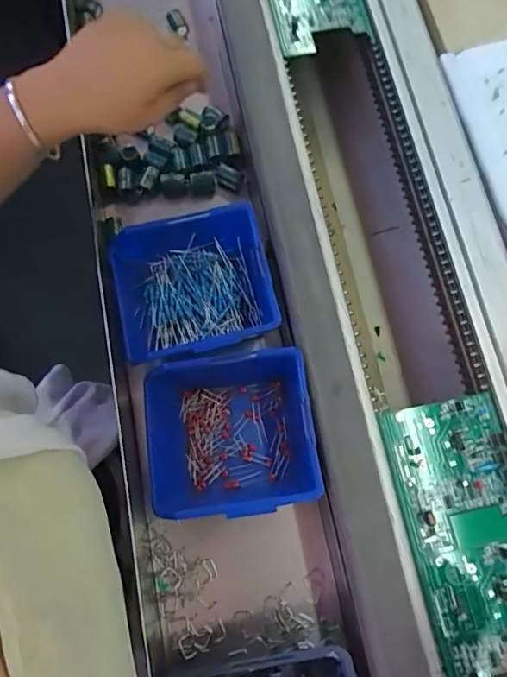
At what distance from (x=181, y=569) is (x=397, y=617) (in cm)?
17.3

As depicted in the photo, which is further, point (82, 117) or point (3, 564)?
point (82, 117)

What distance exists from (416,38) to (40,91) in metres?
0.360

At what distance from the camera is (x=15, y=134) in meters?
0.368

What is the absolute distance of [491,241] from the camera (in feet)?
1.427

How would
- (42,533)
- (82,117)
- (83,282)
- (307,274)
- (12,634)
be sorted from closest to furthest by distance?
1. (12,634)
2. (42,533)
3. (82,117)
4. (307,274)
5. (83,282)

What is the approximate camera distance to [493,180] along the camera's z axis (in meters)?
0.449

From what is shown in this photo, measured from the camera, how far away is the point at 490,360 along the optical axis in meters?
0.414

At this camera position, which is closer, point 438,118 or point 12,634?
point 12,634

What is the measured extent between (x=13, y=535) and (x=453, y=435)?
32.0 centimetres

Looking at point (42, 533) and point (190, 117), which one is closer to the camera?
point (42, 533)

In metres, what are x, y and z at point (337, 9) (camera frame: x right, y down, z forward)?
(0.088, -0.344, 0.518)

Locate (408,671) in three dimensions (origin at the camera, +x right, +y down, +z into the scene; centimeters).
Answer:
(11.0, 23.5, 35.0)

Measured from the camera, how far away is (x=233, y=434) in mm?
441

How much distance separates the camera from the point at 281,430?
1.456ft

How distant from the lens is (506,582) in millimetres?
371

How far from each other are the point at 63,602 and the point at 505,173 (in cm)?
48.1

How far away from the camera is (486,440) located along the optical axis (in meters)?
0.399

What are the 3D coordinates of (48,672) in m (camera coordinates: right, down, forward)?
(-0.107, 0.174, 0.258)

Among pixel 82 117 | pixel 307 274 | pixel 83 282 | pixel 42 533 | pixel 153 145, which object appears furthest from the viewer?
pixel 83 282

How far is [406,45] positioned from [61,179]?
2.276ft

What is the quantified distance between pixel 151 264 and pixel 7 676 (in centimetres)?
32.4

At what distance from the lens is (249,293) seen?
0.464m
